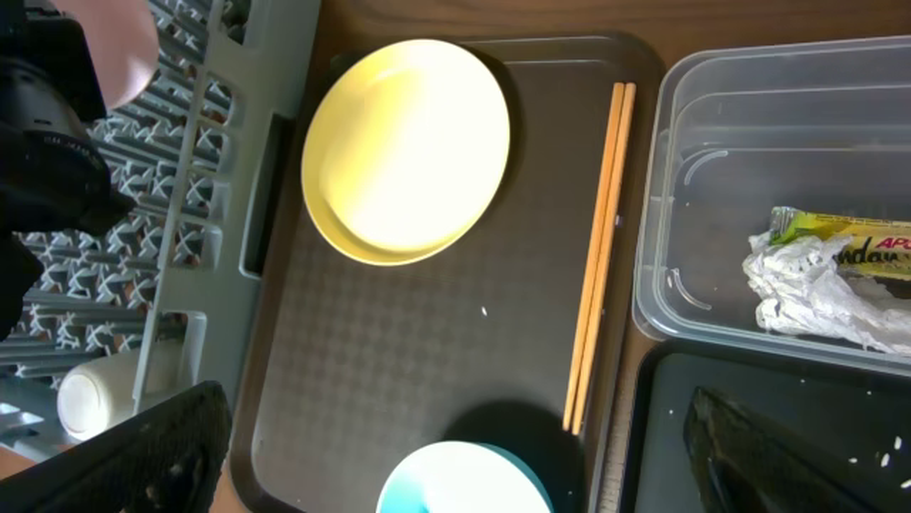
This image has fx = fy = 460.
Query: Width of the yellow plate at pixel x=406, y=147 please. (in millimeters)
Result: 185
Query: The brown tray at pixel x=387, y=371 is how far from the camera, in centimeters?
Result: 36.2
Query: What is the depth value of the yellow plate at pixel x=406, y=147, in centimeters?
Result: 38.4
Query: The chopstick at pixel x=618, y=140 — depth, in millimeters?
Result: 317
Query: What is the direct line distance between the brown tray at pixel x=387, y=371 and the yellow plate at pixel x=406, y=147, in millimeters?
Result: 182
